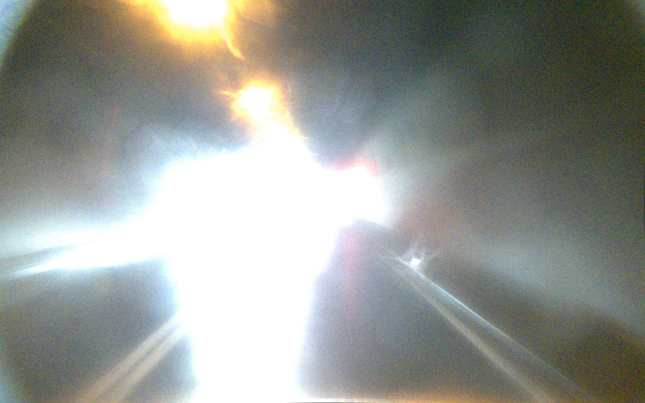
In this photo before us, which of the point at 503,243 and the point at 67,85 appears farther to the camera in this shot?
the point at 67,85

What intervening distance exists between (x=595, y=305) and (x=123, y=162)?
55.7ft

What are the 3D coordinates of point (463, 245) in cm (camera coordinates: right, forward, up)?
(308, 1235, -103)

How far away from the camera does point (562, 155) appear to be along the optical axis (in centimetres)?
799

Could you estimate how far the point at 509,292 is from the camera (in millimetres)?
8092

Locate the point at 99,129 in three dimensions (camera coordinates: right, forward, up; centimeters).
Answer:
(-716, 1704, 205)

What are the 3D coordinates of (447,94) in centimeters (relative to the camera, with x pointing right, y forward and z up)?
(288, 1306, 237)

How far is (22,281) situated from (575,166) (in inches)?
366

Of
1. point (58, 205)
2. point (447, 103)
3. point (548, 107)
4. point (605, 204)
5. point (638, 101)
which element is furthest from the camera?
point (58, 205)

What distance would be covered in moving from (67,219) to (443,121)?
415 inches

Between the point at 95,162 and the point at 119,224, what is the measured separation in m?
2.39

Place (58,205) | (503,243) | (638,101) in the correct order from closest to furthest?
(638,101)
(503,243)
(58,205)

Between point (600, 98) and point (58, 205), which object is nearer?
point (600, 98)

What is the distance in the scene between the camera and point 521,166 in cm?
926

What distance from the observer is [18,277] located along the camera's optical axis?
31.6ft

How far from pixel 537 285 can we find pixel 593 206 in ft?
5.41

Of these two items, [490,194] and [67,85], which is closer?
[490,194]

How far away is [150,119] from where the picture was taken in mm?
21022

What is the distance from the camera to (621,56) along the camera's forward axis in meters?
6.17

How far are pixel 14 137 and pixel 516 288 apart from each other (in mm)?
10926

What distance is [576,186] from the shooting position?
292 inches

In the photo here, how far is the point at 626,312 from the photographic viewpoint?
19.2 ft

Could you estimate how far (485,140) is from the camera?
1124cm
